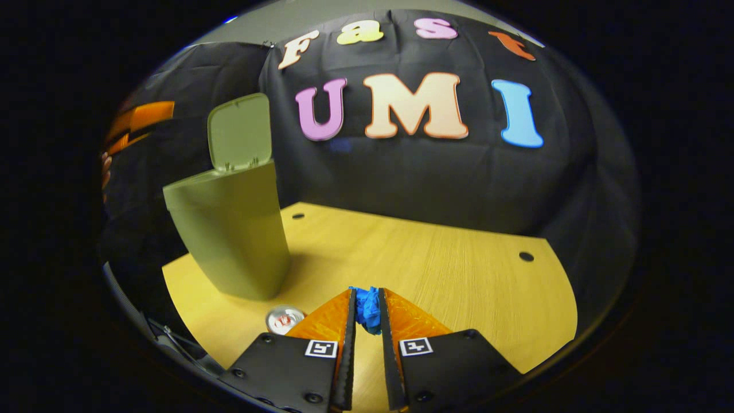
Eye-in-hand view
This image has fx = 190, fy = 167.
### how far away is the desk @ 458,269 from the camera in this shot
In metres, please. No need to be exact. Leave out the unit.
0.40

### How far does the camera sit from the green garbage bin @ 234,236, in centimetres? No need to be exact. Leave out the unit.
23

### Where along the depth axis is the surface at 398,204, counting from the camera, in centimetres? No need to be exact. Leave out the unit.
69

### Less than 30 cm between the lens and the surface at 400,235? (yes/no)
no

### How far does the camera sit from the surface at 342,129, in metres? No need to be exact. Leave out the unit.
0.65

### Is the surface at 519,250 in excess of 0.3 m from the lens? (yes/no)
yes

